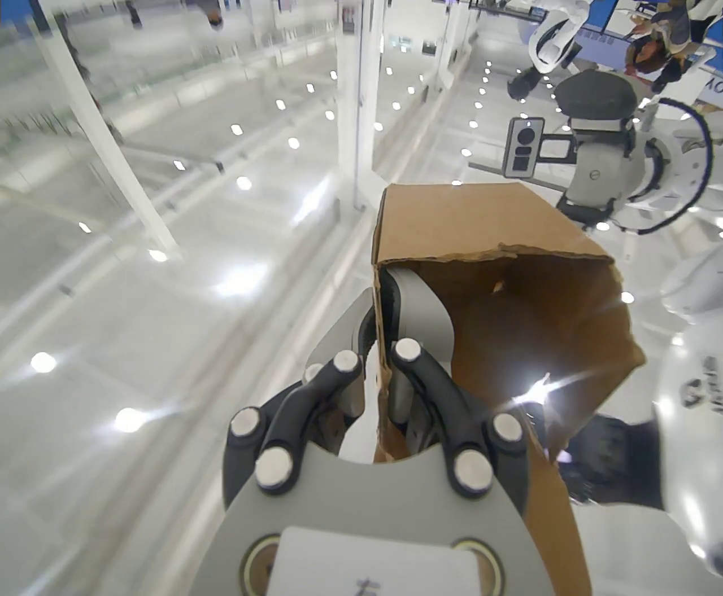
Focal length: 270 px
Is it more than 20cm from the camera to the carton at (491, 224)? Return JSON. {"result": false}
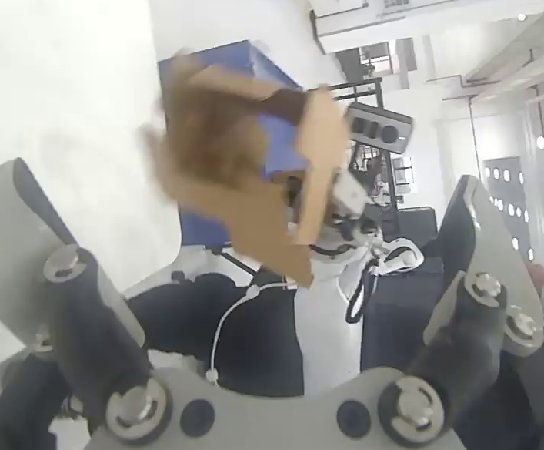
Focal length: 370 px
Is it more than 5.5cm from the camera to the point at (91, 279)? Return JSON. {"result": true}
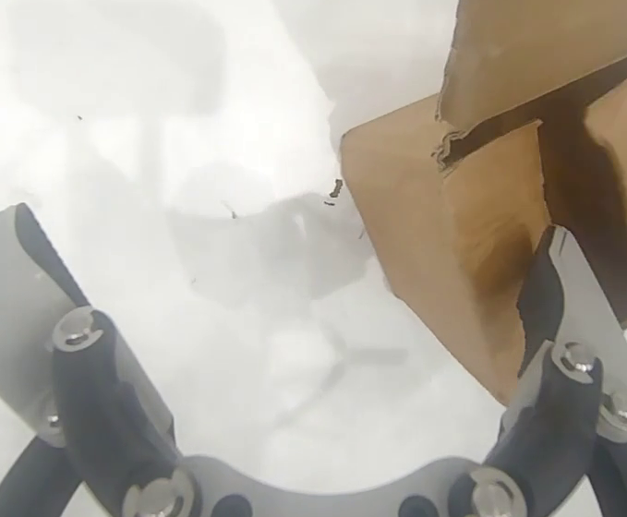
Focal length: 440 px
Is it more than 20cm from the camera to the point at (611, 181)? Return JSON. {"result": false}
